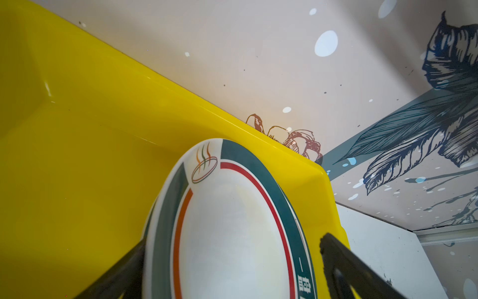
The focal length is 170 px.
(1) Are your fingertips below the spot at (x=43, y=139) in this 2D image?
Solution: yes
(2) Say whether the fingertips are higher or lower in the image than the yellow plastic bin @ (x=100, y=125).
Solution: lower
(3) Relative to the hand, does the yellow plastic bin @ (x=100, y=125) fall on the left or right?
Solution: left
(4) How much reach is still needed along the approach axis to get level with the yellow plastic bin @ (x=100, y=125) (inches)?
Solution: 5 inches
